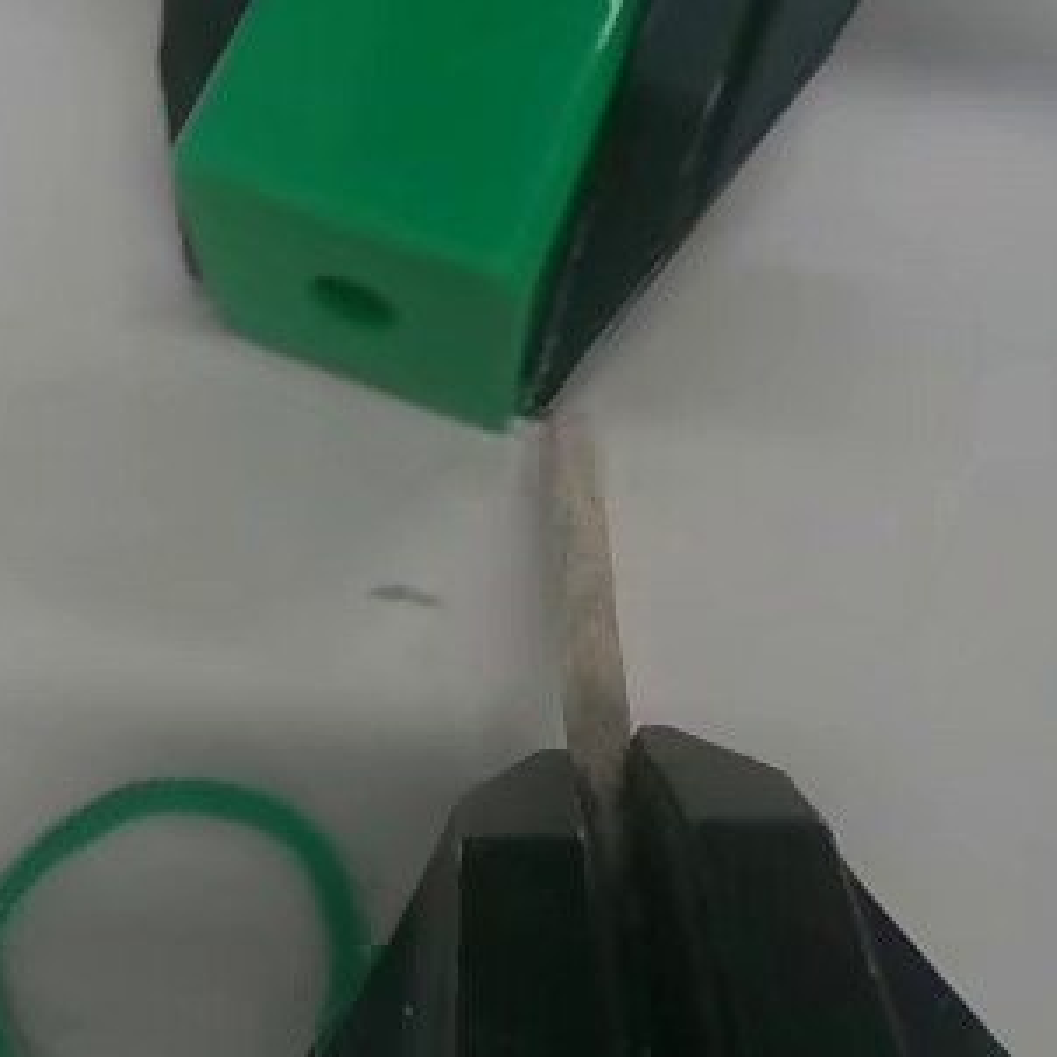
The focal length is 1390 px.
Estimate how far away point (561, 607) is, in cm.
12.3
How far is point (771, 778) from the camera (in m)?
0.085
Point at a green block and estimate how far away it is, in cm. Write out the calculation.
Pixel: (386, 141)
Endpoints: (215, 77), (568, 203)
Size in pixels = √((568 - 215)² + (203 - 77)²) = 375 px
Actual size ≈ 2.9 cm
Distance = focal length × actual size / size in pixels = 1390 × 2.9 / 375 = 10.7 cm
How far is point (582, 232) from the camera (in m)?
0.116
